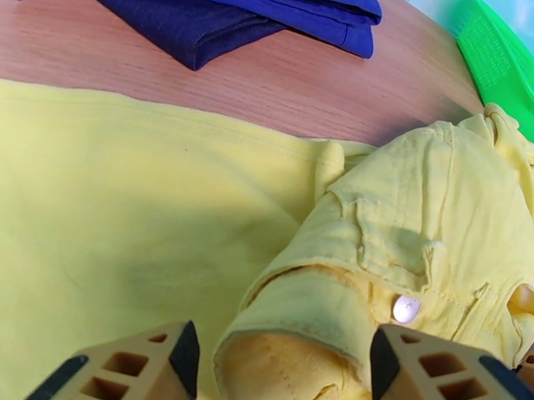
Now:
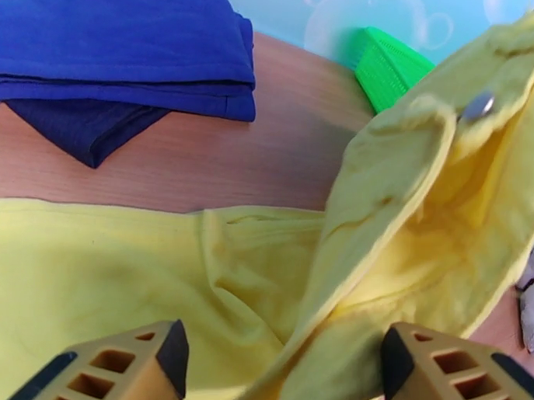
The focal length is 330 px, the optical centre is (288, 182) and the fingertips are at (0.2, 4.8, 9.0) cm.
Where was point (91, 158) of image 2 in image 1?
[194, 57]
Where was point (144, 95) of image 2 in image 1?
[261, 3]
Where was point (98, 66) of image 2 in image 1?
out of view
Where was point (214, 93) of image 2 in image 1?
[336, 18]
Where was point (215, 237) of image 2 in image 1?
[329, 170]
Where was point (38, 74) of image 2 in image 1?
out of view
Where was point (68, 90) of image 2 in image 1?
out of view
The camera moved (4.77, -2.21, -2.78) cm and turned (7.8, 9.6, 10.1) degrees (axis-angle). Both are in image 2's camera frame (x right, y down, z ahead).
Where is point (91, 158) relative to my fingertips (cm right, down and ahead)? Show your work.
Same point in image 1: (194, 57)
Lens distortion: too large to triangulate
Depth by eye ≈ 22.0 cm
Right of the camera ≈ -15.3 cm
Down from the camera ≈ -1.8 cm
Offset = (right, down, depth) - fingertips = (-15.3, -1.8, 22.0) - (0.2, 4.8, 9.0) = (-15.5, -6.6, 13.0) cm
Is that point where the fingertips would close? no
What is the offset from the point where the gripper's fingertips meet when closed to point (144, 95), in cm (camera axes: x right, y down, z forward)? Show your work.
Same point in image 1: (261, 3)
Lens distortion: too large to triangulate
Depth by eye ≈ 26.8 cm
Right of the camera ≈ -13.0 cm
Down from the camera ≈ -7.9 cm
Offset = (right, down, depth) - fingertips = (-13.0, -7.9, 26.8) - (0.2, 4.8, 9.0) = (-13.2, -12.7, 17.8) cm
Is that point where the fingertips would close? no
